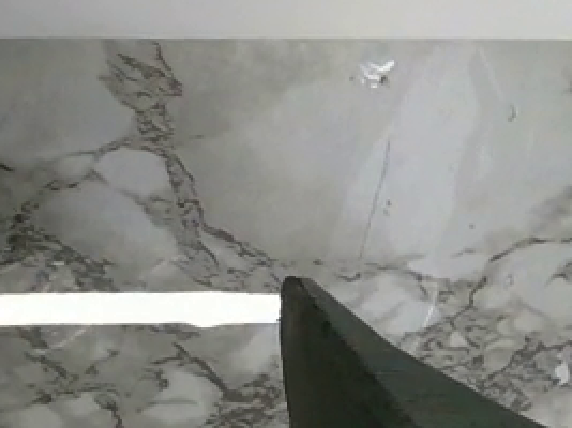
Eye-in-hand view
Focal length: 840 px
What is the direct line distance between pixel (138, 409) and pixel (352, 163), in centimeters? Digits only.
8.0
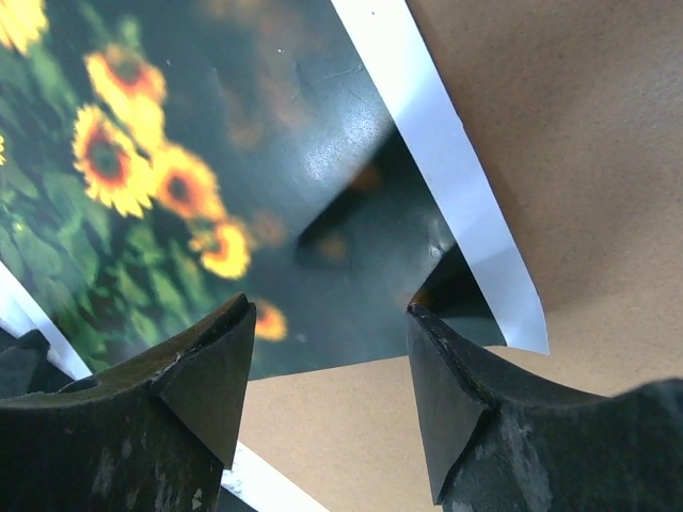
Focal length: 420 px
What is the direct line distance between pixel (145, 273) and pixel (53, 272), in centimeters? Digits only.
7.9
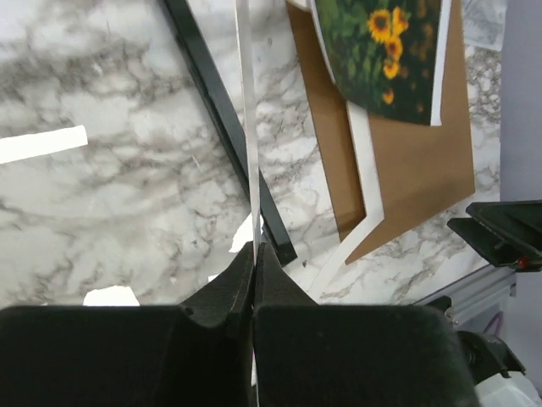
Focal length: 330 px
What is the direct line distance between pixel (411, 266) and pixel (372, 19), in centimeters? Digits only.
37.7
